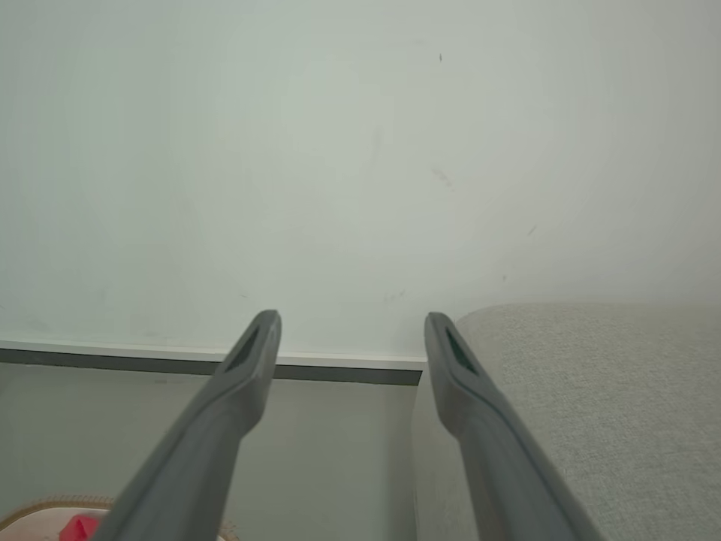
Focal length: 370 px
The wall at (329, 149) is at a depth of 59 cm.
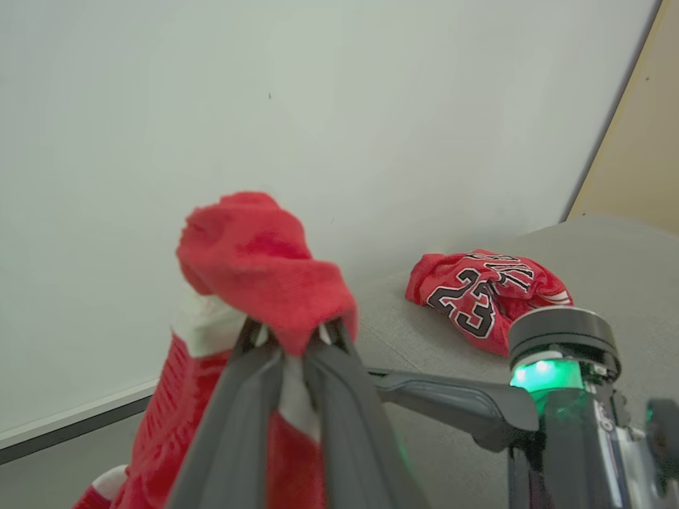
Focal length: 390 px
The red garment at (259, 254) is at a depth of 9 cm.
